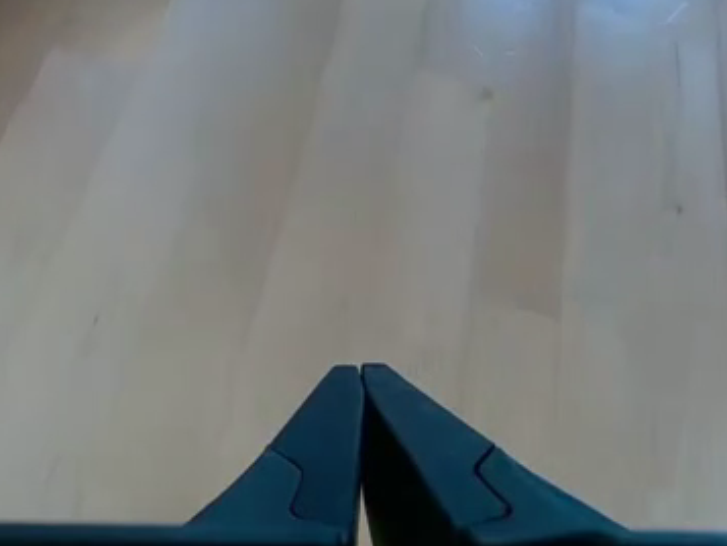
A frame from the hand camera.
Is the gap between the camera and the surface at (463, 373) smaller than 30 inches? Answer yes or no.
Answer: Yes.
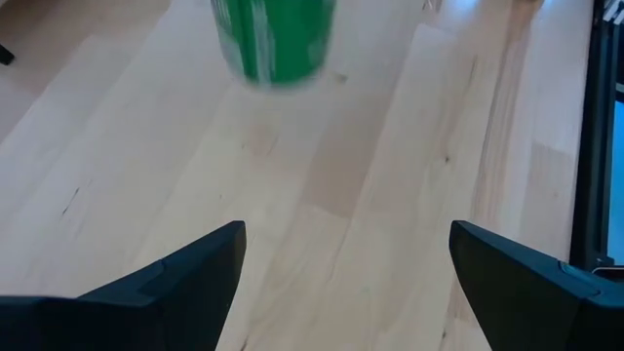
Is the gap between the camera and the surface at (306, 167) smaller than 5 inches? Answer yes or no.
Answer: No.
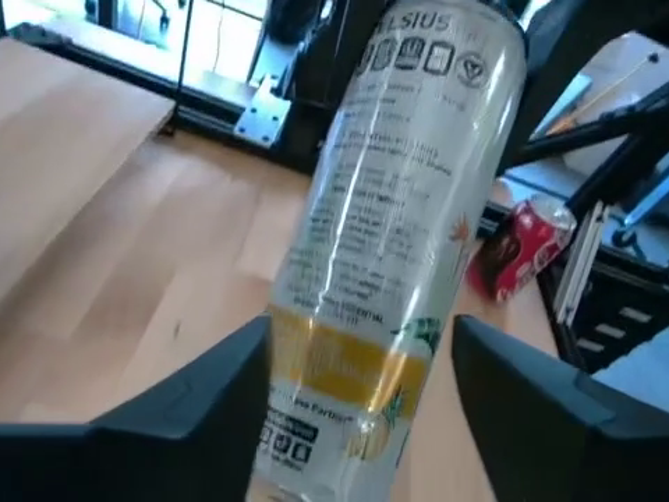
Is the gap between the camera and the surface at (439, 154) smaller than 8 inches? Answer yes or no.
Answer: Yes.
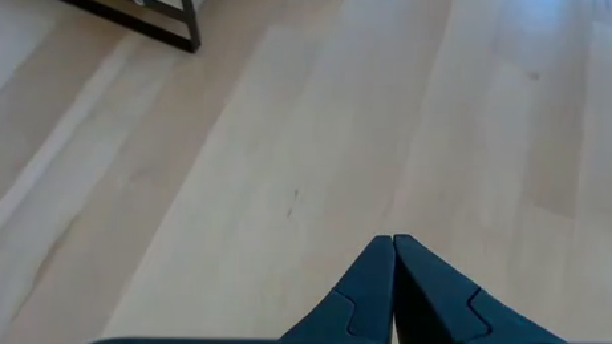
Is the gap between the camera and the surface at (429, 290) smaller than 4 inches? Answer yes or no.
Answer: Yes.
